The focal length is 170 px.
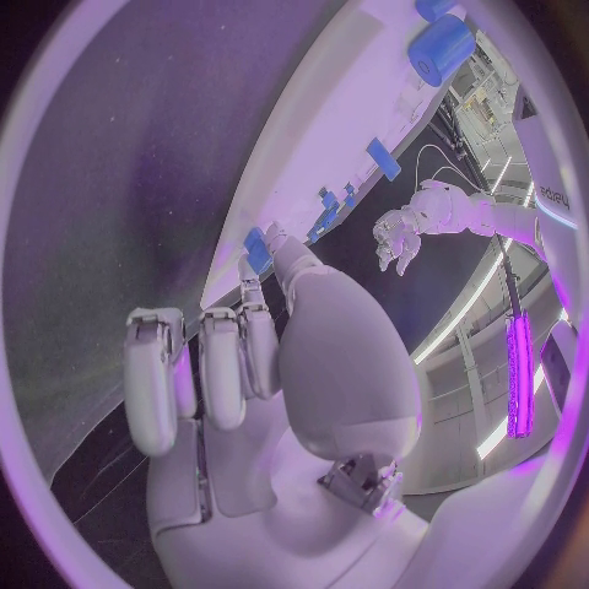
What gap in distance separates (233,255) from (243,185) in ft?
0.201

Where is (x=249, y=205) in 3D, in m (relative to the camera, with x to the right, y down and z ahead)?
(-0.023, -0.042, 0.091)

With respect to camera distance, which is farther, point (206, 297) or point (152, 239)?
point (206, 297)

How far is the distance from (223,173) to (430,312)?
1.497m

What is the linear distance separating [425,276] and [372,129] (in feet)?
4.301

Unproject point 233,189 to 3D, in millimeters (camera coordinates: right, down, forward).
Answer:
(-32, -49, 86)

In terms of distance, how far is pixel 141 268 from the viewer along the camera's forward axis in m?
0.067

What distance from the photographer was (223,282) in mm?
167

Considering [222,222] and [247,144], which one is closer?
[247,144]

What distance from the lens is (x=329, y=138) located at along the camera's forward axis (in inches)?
3.05

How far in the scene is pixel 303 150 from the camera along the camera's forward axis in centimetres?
7.3

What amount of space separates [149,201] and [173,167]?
15mm

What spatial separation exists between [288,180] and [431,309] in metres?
1.462

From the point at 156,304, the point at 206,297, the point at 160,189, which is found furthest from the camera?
the point at 206,297

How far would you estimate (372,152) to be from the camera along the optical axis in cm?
12.7

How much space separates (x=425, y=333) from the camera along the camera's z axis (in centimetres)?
105.6

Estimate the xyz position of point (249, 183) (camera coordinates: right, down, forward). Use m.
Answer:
(-0.021, -0.049, 0.083)

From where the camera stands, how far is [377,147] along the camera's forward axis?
4.84 inches

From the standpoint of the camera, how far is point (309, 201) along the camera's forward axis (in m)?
0.147

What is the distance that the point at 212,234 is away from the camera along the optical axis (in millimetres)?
102

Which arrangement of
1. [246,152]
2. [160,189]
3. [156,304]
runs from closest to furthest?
[160,189] < [246,152] < [156,304]

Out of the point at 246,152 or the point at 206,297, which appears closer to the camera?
the point at 246,152
